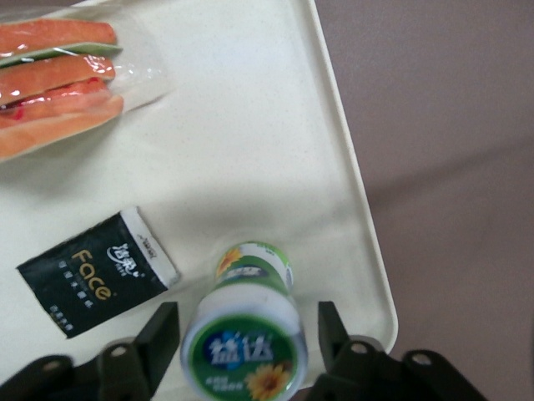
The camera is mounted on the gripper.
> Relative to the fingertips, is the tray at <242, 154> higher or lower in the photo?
higher
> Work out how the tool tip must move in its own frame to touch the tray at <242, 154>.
left by 0.01 m, up by 0.08 m, forward by 0.05 m
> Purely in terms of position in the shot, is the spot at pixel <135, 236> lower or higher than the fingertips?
higher
